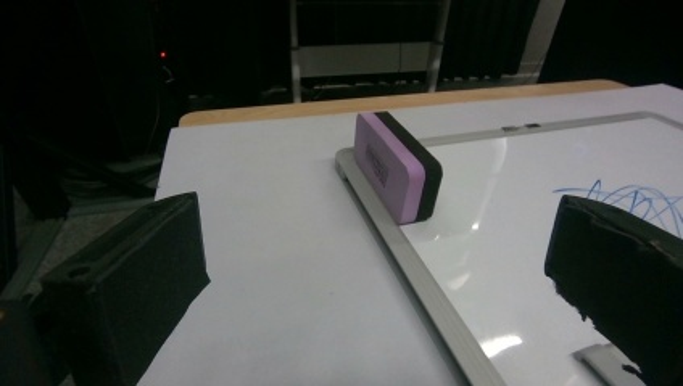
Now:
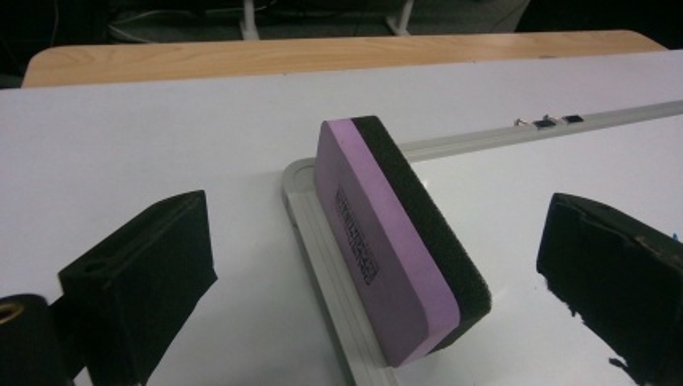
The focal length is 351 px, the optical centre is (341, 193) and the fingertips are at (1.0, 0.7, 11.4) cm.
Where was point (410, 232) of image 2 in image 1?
[402, 146]
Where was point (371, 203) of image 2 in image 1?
[382, 138]
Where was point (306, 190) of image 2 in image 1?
[350, 160]
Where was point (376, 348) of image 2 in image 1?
[390, 219]
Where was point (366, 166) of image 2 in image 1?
[380, 127]
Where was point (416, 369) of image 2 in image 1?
[415, 228]
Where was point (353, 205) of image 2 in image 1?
[374, 146]
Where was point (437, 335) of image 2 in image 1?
[415, 183]
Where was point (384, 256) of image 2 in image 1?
[389, 159]
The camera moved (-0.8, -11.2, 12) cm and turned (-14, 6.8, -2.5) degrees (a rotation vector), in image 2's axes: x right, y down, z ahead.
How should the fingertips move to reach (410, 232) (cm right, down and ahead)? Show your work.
In image 1: (402, 146)
Lens distortion: small
Corrected for the turn = (402, 146) rotated by (14, -6.8, 2.5) degrees = (366, 57)
Disparity in y = 57 − 232 = -175 px
Pixels from centre = 57 − 193 = -136 px
Depth = (focal length × move down − pixels from centre × move ahead) / disparity = (351 × (-11.2) − (-136) × 12) / (-175) = (-3931.2 − (-1632)) / (-175) = -2299.2 / (-175) = 13.1 cm
Right of the camera = (x − centre x) × depth / focal length = (410 − 341) × 13.1 / 351 = 2.6 cm
Down from the camera = (y − centre y) × depth / focal length = (232 − 193) × 13.1 / 351 = 1.5 cm
Offset = (right, down, depth) − fingertips = (2.6, 1.5, 13.1) − (1.0, 0.7, 11.4) = (1.6, 0.8, 1.7) cm
Is that point where the fingertips would close? maybe
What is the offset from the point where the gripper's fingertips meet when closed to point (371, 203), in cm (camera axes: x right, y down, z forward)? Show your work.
In image 1: (382, 138)
Lens distortion: small
Corrected for the turn = (382, 138) rotated by (14, -6.8, 2.5) degrees = (346, 47)
Disparity in y = 47 − 203 = -156 px
Pixels from centre = 47 − 193 = -146 px
Depth = (focal length × move down − pixels from centre × move ahead) / disparity = (351 × (-11.2) − (-146) × 12) / (-156) = (-3931.2 − (-1752)) / (-156) = -2179.2 / (-156) = 14.0 cm
Right of the camera = (x − centre x) × depth / focal length = (371 − 341) × 14.0 / 351 = 1.2 cm
Down from the camera = (y − centre y) × depth / focal length = (203 − 193) × 14.0 / 351 = 0.4 cm
Offset = (right, down, depth) − fingertips = (1.2, 0.4, 14.0) − (1.0, 0.7, 11.4) = (0.2, -0.3, 2.6) cm
Is that point where the fingertips would close? no
